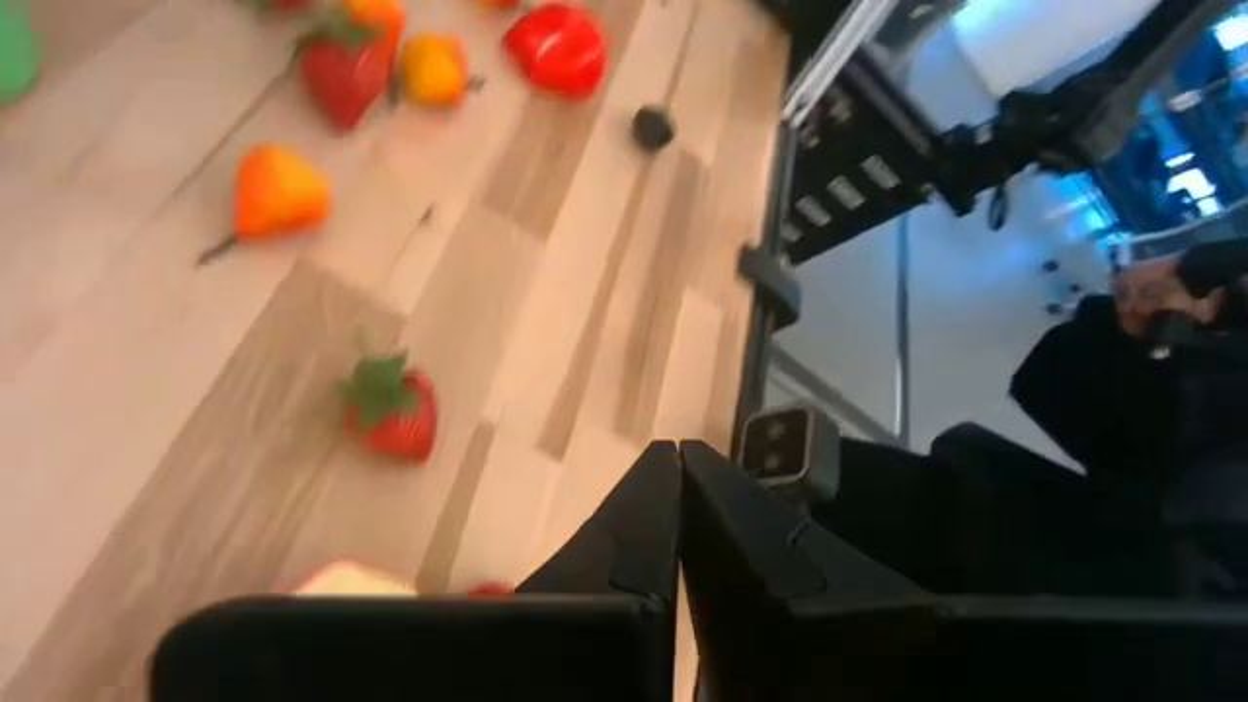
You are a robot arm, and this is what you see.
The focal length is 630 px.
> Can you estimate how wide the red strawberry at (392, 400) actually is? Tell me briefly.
The span of the red strawberry at (392, 400) from edge to edge is 2.8 centimetres.
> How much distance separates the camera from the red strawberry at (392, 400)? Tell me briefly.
The range from the camera to the red strawberry at (392, 400) is 20.9 centimetres.
